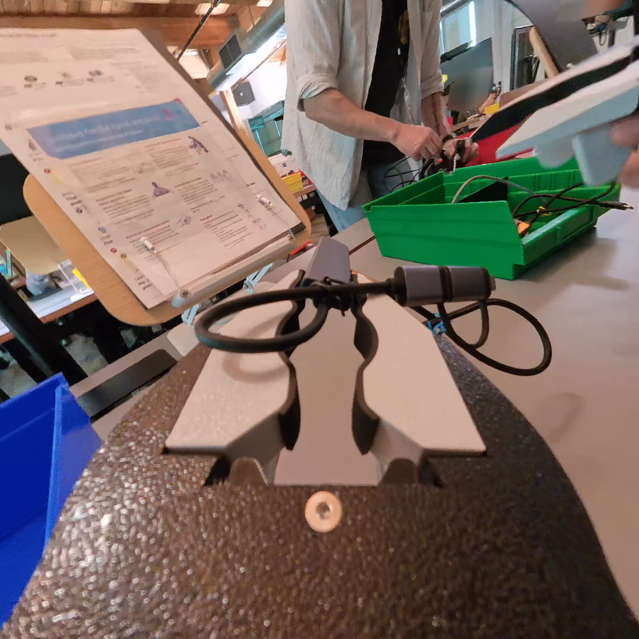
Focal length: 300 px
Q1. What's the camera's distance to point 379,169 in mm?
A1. 1143mm

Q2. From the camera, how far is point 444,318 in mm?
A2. 148mm

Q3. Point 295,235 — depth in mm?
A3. 510mm

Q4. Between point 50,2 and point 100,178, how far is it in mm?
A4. 5581mm

